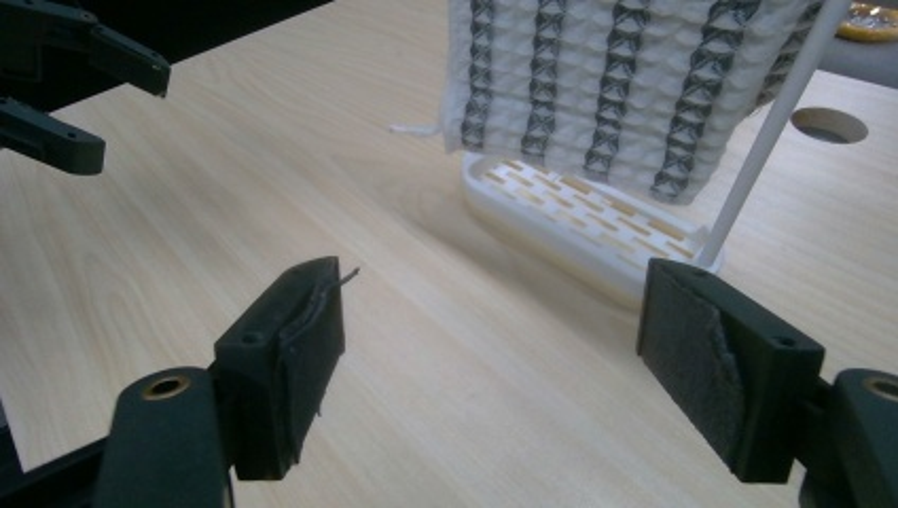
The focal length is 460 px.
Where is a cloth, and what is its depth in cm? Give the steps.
Location: (602, 89)
Edges: (443, 102), (765, 102)
Size in pixels = 765 - 443 = 322 px
Physical size ≈ 14.5 cm
Depth = focal length · physical size / size in pixels = 460 · 14.5 / 322 = 20.7 cm
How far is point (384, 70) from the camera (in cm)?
45.3
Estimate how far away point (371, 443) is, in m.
0.214
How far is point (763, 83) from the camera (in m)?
0.176
